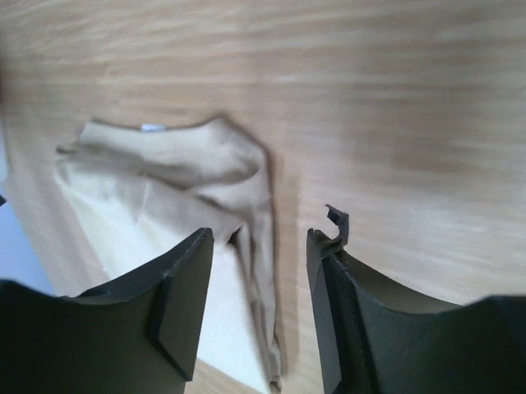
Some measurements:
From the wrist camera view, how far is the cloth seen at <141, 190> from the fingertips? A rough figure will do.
0.13 m
